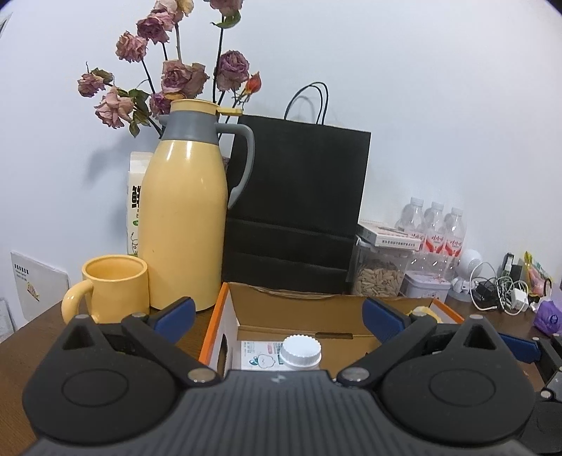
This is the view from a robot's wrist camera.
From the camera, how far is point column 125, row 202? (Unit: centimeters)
Somewhere near 58.2 cm.
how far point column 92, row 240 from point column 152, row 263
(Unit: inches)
It's about 17.7 in.
